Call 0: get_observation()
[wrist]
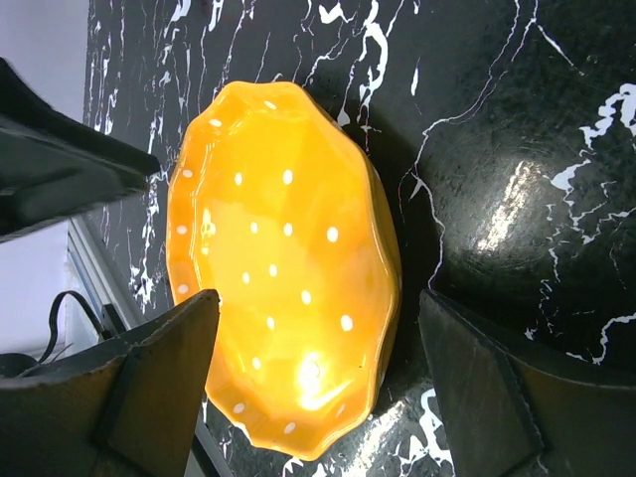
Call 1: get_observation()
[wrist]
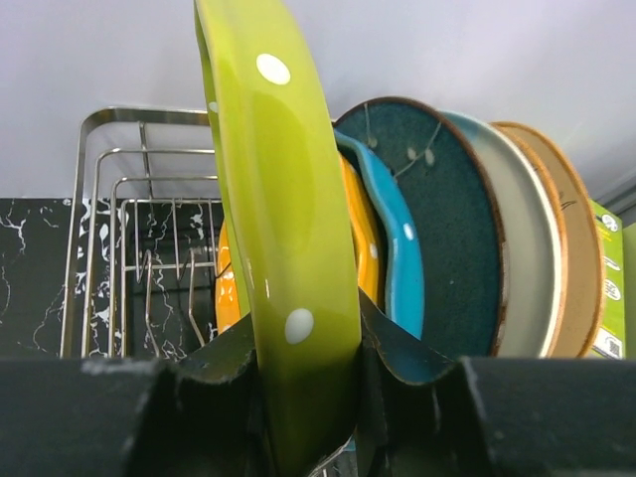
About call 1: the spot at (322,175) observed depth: 0.080m
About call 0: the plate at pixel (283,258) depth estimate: 0.205m
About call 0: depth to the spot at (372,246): 0.162m
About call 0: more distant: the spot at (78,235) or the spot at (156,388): the spot at (78,235)
